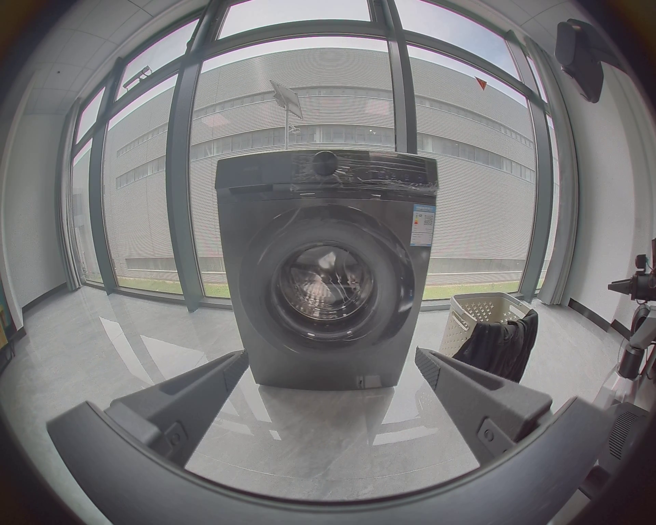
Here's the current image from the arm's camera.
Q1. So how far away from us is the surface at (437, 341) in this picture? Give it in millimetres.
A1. 862 mm

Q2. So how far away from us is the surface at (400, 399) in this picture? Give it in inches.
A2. 22.2 in

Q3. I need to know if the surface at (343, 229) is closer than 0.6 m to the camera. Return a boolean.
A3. True

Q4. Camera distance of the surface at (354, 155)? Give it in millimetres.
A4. 378 mm

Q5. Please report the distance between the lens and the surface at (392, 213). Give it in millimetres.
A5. 413 mm

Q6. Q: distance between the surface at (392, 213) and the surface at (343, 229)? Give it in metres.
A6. 0.128 m

